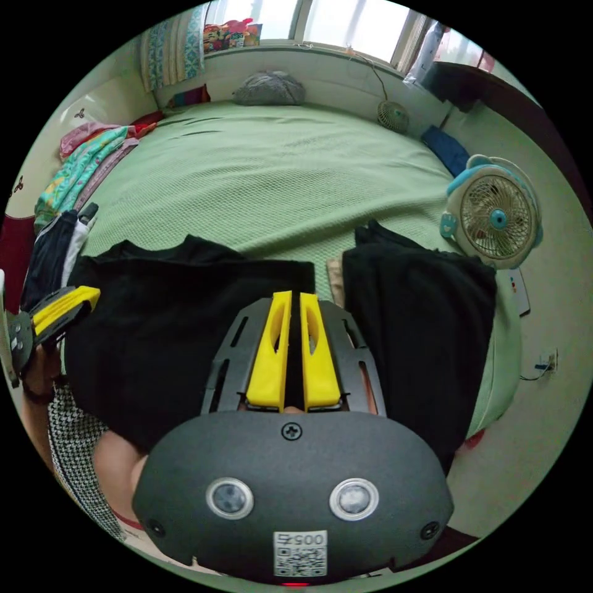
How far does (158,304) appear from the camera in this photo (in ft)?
0.652

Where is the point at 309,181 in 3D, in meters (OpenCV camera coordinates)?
(0.020, -0.241, 0.301)

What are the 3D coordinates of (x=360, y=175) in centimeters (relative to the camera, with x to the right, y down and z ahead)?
(14.5, -29.7, 33.4)

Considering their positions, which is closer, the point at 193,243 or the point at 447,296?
the point at 447,296

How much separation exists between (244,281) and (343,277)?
4.95 inches

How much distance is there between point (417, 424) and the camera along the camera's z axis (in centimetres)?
12.1

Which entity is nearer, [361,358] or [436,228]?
[361,358]

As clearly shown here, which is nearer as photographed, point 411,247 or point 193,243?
point 193,243

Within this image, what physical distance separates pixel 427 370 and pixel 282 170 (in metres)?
0.413

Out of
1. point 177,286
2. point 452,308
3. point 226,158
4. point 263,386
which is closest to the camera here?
point 263,386

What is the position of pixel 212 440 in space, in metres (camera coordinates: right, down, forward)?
(-0.028, 0.044, 0.040)

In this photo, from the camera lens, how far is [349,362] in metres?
0.073

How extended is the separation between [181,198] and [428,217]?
0.548 meters

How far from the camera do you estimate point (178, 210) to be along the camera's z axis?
0.247m

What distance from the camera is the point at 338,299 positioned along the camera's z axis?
0.220 meters

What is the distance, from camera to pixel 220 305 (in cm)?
20.9

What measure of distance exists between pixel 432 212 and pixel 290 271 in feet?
1.343

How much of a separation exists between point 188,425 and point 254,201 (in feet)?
1.059

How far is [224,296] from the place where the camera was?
212mm

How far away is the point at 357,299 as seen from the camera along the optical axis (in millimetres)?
168

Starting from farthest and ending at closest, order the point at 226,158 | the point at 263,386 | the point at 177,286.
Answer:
the point at 226,158 → the point at 177,286 → the point at 263,386

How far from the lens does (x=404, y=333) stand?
0.495 feet

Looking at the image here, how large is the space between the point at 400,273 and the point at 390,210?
198 millimetres
